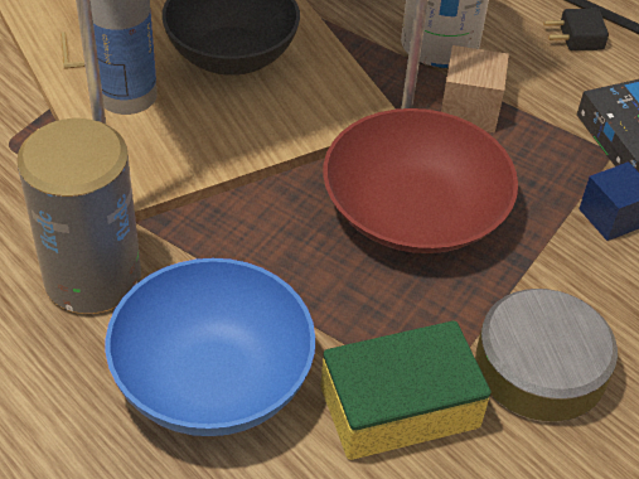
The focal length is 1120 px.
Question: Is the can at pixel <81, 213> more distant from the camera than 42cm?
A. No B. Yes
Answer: B

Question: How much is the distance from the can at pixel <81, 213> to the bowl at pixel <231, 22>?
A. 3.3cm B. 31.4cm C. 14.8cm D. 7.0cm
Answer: B

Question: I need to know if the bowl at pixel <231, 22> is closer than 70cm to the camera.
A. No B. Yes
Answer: A

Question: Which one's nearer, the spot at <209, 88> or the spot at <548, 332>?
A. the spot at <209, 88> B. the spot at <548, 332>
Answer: B

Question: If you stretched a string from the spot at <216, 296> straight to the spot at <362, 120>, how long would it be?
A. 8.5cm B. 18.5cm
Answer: B

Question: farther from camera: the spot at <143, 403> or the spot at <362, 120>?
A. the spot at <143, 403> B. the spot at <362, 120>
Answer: B

